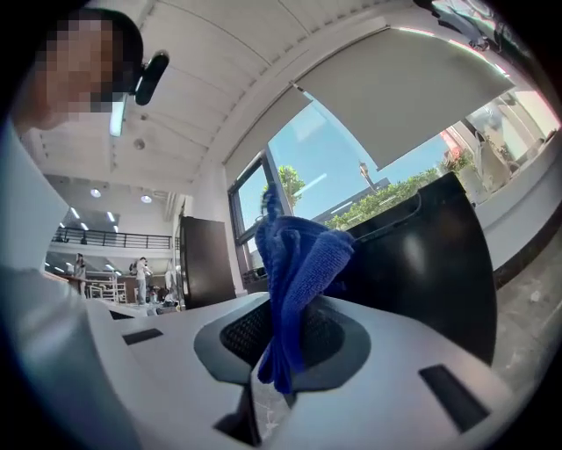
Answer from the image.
The estimated depth of the spot at <352, 196> from the camera is 919 millimeters.
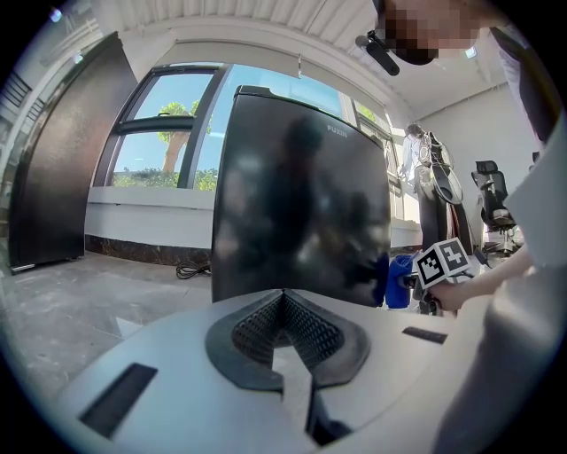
The estimated depth of the spot at <308, 200> from the camera is 211 millimeters.
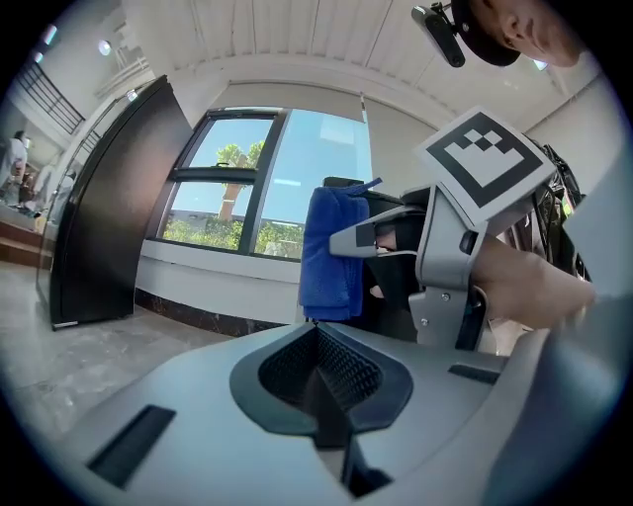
The estimated depth of the spot at <218, 211> from the camera is 1040 millimeters.
